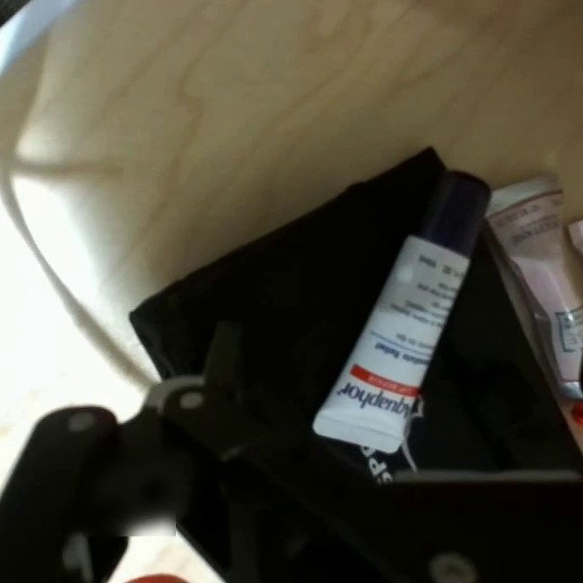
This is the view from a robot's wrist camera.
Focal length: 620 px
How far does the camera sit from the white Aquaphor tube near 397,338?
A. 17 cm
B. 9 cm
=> A
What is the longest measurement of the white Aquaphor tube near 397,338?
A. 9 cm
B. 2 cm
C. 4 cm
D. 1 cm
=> A
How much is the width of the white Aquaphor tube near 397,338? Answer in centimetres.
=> 2 cm
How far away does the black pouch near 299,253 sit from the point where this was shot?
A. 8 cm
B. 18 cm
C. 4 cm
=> B
